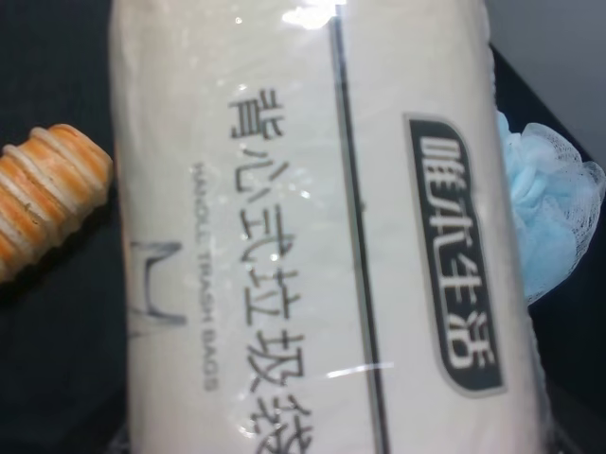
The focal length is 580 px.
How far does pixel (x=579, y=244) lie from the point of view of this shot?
29.2 centimetres
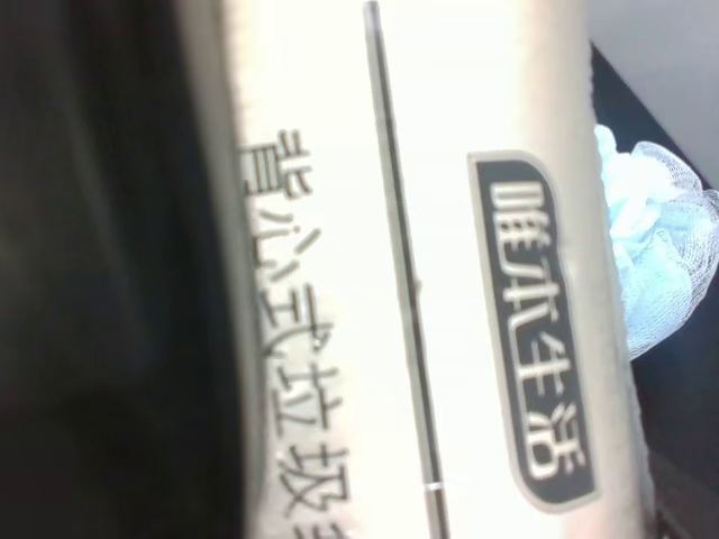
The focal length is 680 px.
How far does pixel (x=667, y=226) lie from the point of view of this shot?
29.3 centimetres
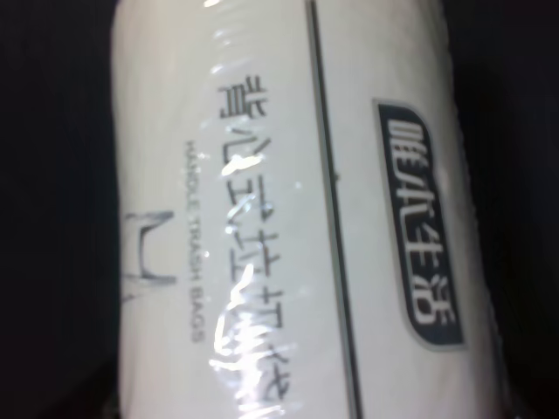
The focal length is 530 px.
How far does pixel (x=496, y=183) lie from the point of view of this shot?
17.2 centimetres
